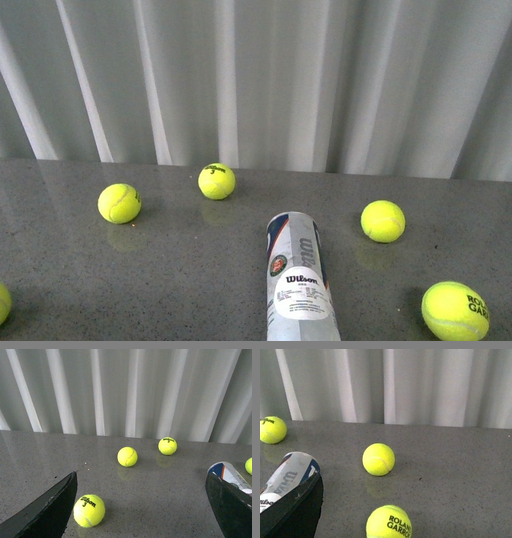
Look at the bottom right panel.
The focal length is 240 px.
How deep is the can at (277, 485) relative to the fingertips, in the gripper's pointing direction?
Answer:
211 millimetres.
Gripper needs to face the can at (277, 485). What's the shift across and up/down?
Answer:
Left: 206 millimetres, then down: 206 millimetres.
